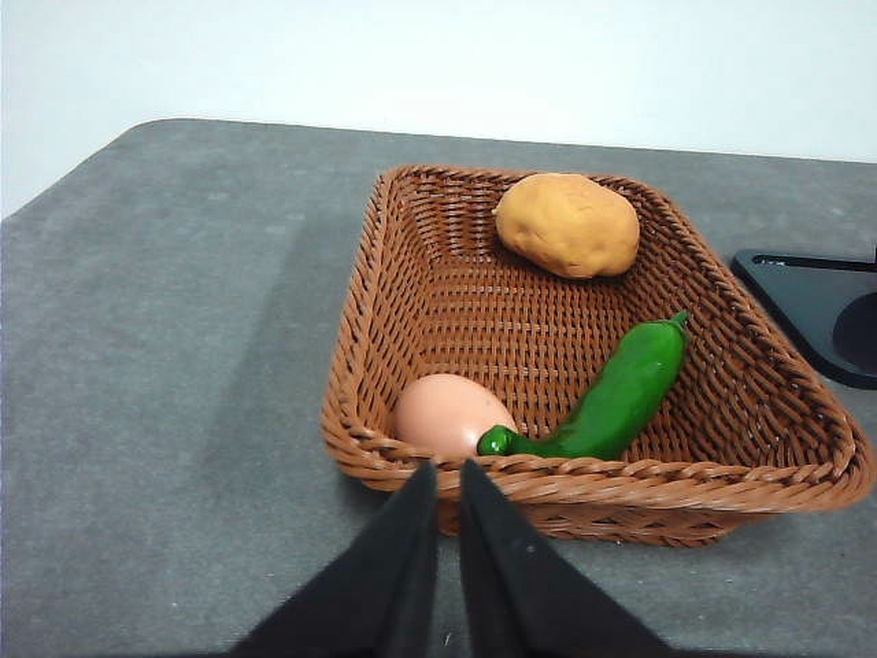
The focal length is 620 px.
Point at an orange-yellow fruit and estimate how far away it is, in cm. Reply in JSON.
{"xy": [569, 226], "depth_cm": 37.7}
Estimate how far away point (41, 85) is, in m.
0.670
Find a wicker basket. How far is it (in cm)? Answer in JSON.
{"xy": [413, 262], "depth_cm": 39.1}
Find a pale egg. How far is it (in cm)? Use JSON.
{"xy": [452, 416], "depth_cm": 24.1}
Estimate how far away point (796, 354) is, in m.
0.265
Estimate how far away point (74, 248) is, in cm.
43.1
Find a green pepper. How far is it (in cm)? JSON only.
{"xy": [610, 398], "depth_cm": 27.2}
